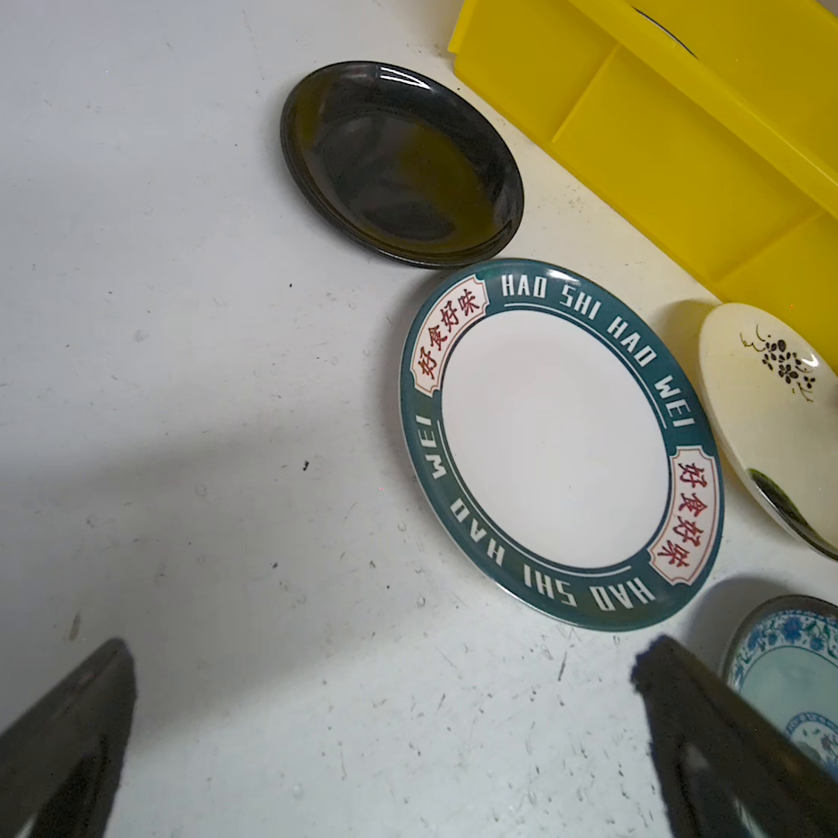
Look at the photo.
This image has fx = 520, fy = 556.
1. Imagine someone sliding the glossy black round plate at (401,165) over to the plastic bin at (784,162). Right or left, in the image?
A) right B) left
A) right
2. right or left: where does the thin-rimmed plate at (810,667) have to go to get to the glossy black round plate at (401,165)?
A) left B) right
A) left
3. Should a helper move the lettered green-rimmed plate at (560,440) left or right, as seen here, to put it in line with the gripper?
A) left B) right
A) left
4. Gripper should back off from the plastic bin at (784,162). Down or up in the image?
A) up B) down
B) down
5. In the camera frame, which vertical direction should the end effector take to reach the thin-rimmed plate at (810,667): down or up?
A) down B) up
A) down
